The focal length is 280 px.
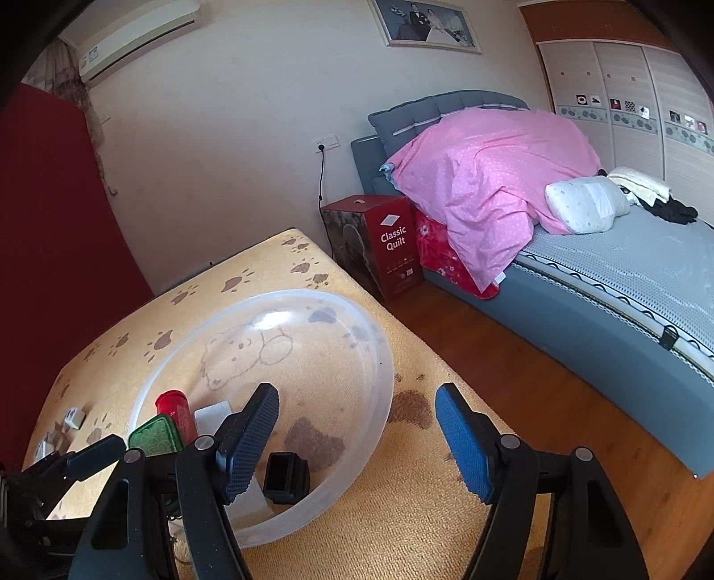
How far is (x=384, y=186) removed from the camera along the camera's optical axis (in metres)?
1.494

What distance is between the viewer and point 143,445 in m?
0.119

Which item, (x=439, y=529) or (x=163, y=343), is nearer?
(x=439, y=529)

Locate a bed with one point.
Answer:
(603, 286)

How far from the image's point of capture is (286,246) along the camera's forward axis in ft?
1.540

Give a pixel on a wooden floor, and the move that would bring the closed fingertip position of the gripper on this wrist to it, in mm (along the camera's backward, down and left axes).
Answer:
(513, 393), offset (-715, 243, -552)

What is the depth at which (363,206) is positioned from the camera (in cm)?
131.7

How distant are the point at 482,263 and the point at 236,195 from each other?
1378 mm

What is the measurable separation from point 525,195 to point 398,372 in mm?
971

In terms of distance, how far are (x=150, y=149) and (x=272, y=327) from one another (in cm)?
167.4

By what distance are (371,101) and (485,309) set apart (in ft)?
4.973

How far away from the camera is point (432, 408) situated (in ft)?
0.526

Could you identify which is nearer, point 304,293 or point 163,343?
point 304,293

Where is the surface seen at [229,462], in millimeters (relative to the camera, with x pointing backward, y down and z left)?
(-66, 43, 38)

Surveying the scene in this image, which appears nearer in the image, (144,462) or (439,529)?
(144,462)

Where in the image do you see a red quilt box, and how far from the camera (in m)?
(384, 250), 1.344 m

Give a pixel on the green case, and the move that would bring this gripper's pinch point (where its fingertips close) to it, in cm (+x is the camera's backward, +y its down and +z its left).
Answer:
[154, 435], offset (0.3, 4.0, 13.0)

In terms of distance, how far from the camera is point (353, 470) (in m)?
0.110

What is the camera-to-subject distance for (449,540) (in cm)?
9.3

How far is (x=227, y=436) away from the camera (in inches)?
2.98

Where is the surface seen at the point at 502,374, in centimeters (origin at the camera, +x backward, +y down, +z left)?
(-92.1, 22.6, -54.0)
